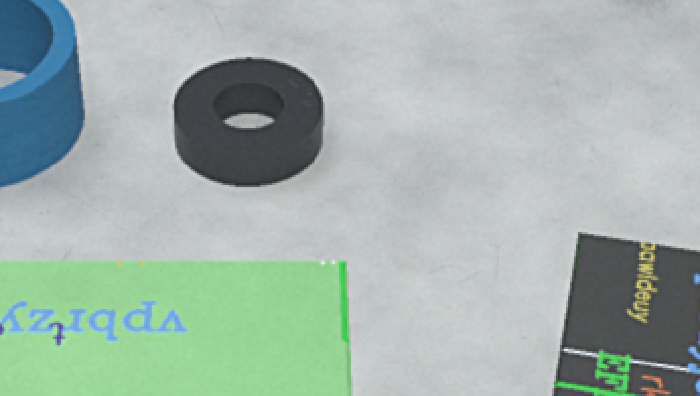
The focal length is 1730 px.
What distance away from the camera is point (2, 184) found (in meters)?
0.759

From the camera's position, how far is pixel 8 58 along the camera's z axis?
81.5cm

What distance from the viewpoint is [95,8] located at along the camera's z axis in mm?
857

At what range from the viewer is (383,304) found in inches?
28.14

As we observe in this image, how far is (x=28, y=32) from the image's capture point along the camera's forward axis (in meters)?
0.798

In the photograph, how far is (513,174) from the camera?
2.541 feet

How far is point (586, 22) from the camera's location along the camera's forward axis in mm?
856

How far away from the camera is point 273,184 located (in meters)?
0.766
